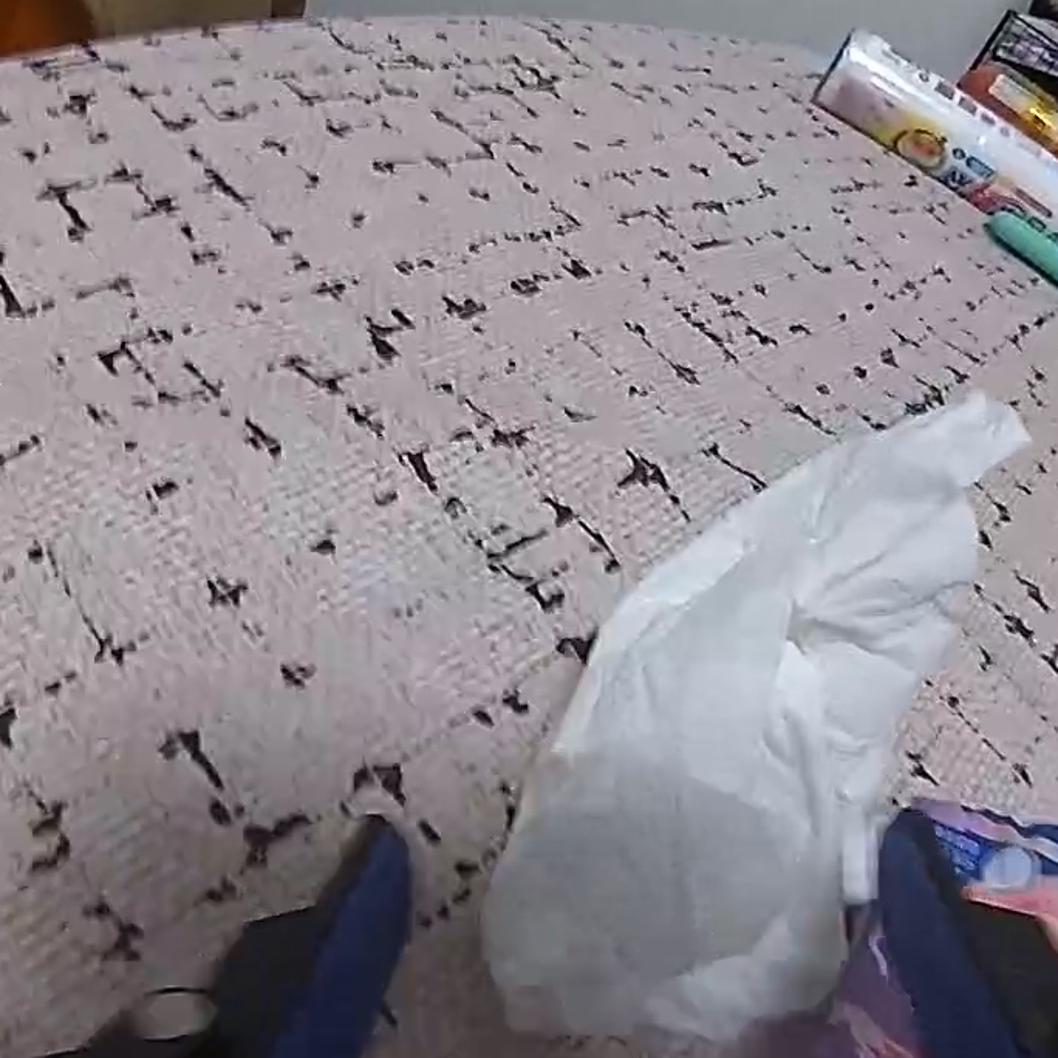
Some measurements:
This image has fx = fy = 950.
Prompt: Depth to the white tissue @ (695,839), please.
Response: about 11.9 cm

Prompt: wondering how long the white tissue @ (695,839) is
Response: about 8.6 cm

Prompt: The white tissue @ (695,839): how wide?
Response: about 4.8 cm

